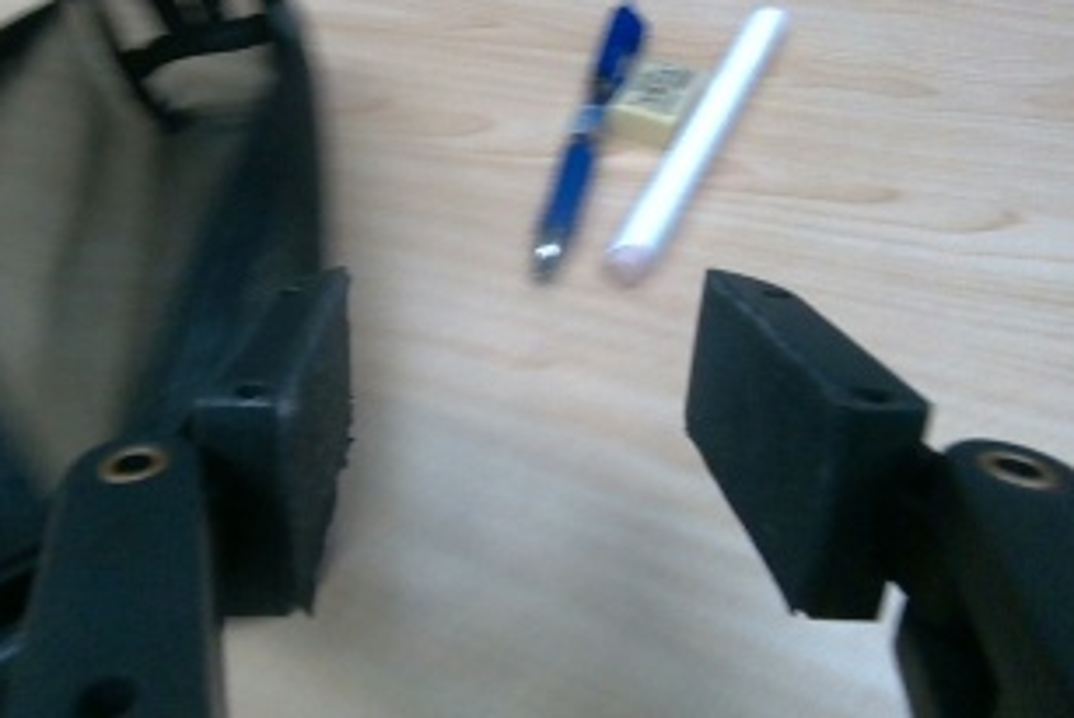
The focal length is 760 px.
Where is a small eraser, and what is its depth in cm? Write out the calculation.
Pixel: (655, 96)
Edge pixels: (627, 83), (680, 118)
Size in the image = sqrt((680 - 627)^2 + (118 - 83)^2) = 64 px
True size ≈ 2.2 cm
Distance from the camera = focal length * true size / size in the image = 760 * 2.2 / 64 = 26.1 cm
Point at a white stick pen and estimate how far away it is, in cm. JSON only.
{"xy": [652, 222], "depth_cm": 22.3}
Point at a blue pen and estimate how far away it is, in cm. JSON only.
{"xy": [624, 26], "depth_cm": 28.7}
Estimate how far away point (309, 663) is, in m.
0.164
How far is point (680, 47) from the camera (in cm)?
29.2
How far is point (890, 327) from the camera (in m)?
0.205
